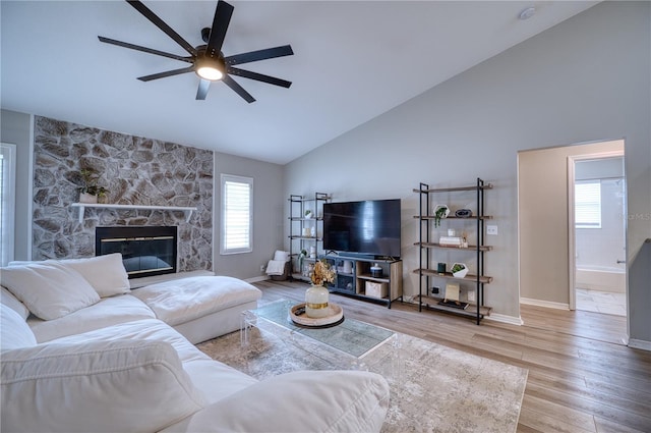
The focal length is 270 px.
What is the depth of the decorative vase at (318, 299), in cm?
230.9
